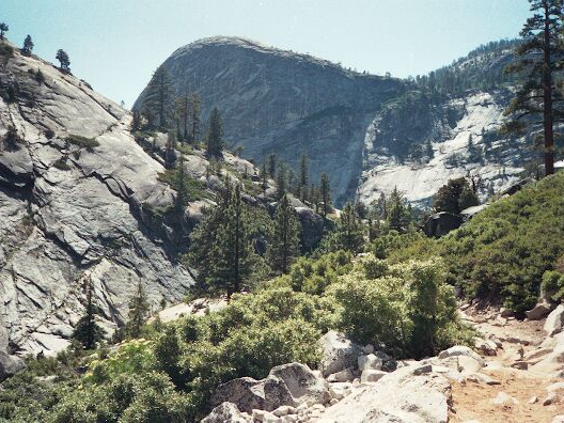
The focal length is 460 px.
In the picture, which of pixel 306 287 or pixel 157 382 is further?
pixel 306 287

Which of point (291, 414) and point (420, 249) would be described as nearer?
point (291, 414)

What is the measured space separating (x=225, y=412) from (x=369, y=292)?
573 cm

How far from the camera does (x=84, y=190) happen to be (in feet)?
244

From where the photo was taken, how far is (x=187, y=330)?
1644 centimetres

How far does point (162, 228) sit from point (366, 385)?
6965 centimetres

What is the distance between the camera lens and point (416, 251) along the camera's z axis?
93.9 ft

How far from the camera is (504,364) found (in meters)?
11.7

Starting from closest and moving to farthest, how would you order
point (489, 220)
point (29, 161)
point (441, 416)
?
point (441, 416)
point (489, 220)
point (29, 161)

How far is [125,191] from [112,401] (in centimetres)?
6831

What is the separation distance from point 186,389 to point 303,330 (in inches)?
160

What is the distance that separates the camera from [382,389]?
9548mm

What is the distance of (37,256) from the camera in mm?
58375

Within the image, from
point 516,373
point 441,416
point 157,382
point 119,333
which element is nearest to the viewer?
point 441,416

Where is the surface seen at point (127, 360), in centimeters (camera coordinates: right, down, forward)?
(-793, 766, 2367)

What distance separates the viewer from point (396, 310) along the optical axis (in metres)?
13.7

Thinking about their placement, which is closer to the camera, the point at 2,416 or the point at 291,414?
the point at 291,414

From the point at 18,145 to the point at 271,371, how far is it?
2940 inches

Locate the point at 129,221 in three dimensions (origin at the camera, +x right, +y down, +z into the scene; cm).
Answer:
(-2452, 164, 7423)

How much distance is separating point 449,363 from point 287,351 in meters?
4.63

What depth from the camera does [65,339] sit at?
49195 mm

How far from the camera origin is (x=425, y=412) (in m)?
7.98

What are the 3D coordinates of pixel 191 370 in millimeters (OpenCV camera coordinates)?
(-2691, 4736, 13710)
